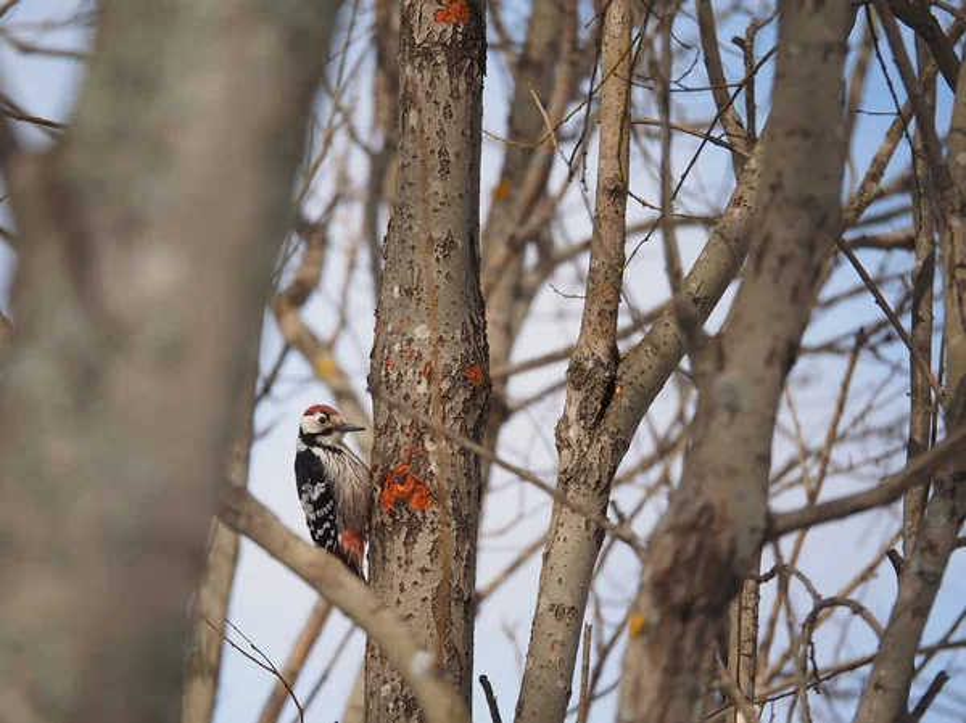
The woodpecker — depth?
Answer:
approximately 1912 mm
How far off is point <247, 517> from point <718, 474>?
Answer:
approximately 251 mm
What's farther from the viewpoint: point <247, 517> or point <458, 538>?
Answer:
point <458, 538>
From the camera's point of view, is point <718, 474> more than 2100 mm away? True or false?
Answer:
false
If I'm looking through this camera, how far away is point <174, 210>?
Answer:
approximately 833 mm
Work out how far point <458, 538> is from the woodpecker at <332, 485>.
Answer:
approximately 611 mm
